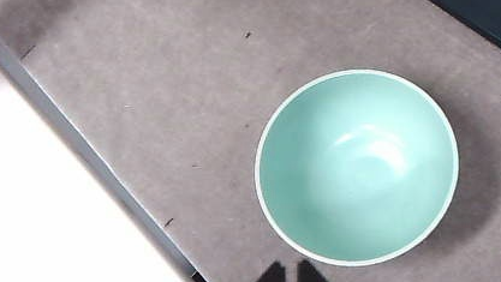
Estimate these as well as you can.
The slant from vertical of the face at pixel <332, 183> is 74°.
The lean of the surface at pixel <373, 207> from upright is 68°.
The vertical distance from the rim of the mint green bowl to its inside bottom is 0.058 m.
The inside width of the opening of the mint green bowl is 0.110 m.
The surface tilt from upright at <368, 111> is 29°.
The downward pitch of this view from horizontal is 62°.
